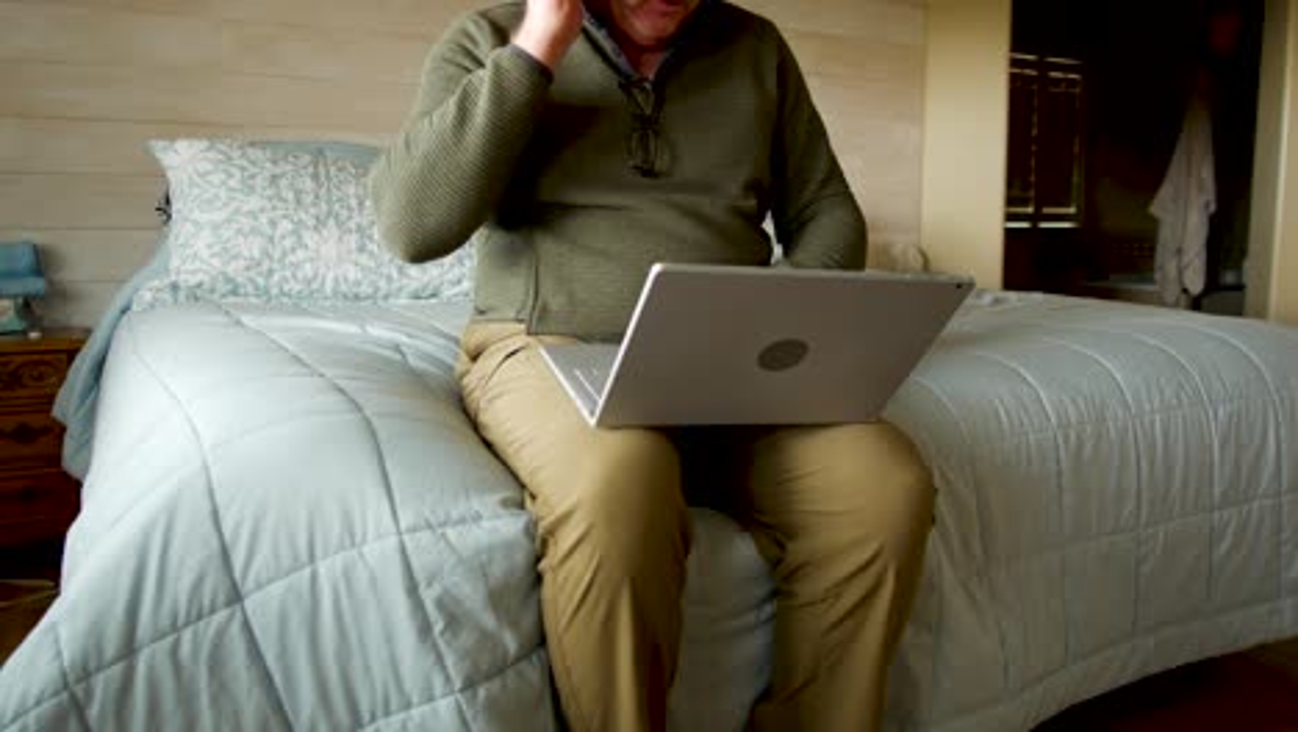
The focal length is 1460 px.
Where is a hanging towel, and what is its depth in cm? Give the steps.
Location: (1185, 209)
Edges: (1174, 303), (1199, 95)
Span in the image = √((1199 − 1174)² + (303 − 95)²) = 209 px
Actual span ≈ 67.0 cm
Depth = focal length × actual span / span in the image = 1460 × 67.0 / 209 = 468.0 cm
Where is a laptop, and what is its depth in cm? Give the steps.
Location: (758, 347)
Edges: (558, 375), (969, 292)
Span in the image = √((969 − 558)² + (375 − 292)²) = 419 px
Actual span ≈ 37.6 cm
Depth = focal length × actual span / span in the image = 1460 × 37.6 / 419 = 131.0 cm
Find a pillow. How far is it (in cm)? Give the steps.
Location: (284, 228)
Edges: (170, 201), (472, 270)
Span in the image = √((472 − 170)² + (270 − 201)²) = 310 px
Actual span ≈ 51.2 cm
Depth = focal length × actual span / span in the image = 1460 × 51.2 / 310 = 241.1 cm
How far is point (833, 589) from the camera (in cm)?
141.2
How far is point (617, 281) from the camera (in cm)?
160.0
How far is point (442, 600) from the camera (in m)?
1.224
